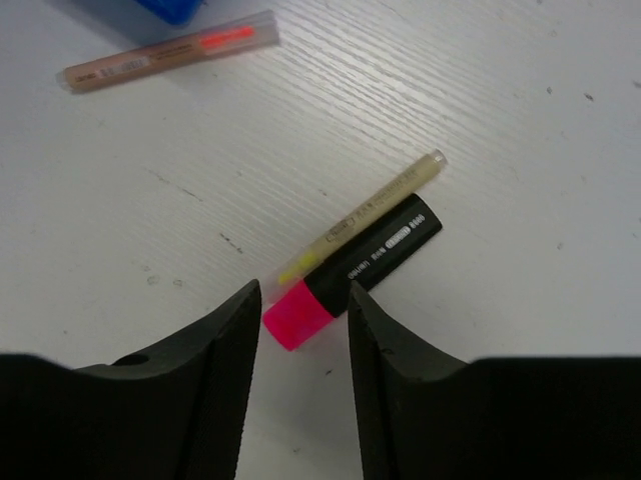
Question: From where this photo was taken, how far away is point (x=577, y=34)? A rough figure will do. Say it as you would aloud.
Answer: eighteen centimetres

Question: Tell me the distance from the viewpoint to point (x=568, y=271). A rough figure will do. Say it as you would aloud.
Answer: twenty centimetres

Question: Please report the distance between the lens and point (x=354, y=75). A rough figure will do. Say it as you would aloud.
Answer: twenty centimetres

Question: At what distance from the camera does point (x=443, y=125) appear? A rough figure will do. Say it as you would aloud.
Answer: twenty centimetres

Question: what depth is point (x=21, y=198) at
A rough figure will do. Say it as you would aloud.
Answer: twenty-three centimetres

Question: Work out how far point (x=78, y=22) is from the camera's viewpoint. A rough figure will do. Say it as you would aloud.
Answer: twenty-one centimetres

Question: What's the range from the camera to point (x=271, y=88)? A rough figure will do. Say it as you would aloud.
Answer: twenty centimetres

